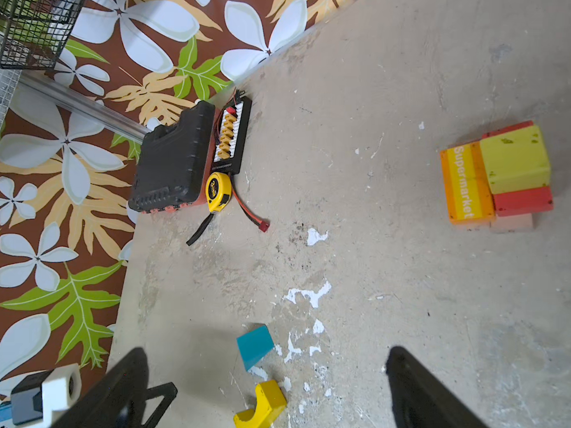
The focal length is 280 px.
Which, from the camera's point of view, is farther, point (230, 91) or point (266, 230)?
point (230, 91)

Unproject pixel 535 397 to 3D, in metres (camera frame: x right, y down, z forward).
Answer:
(0.171, 0.118, 0.209)

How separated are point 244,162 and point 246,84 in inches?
6.49

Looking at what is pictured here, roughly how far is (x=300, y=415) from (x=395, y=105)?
33.9cm

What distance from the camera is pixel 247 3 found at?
1.490 feet

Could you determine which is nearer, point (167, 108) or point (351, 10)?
point (351, 10)

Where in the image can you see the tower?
(495, 178)

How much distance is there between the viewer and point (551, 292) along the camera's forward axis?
0.215 metres

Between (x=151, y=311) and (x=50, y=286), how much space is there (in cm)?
25.7

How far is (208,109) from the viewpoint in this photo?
0.519 meters

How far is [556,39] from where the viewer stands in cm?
24.8

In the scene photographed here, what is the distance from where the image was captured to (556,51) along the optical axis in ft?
0.808

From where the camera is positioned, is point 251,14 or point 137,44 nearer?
point 251,14

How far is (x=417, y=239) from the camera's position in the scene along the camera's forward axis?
0.915ft

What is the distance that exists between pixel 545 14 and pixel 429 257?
225 mm

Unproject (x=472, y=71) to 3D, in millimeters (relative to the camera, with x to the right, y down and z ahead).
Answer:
(183, -132, 284)

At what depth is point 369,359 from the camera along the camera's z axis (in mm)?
280

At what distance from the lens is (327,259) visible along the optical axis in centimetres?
33.3
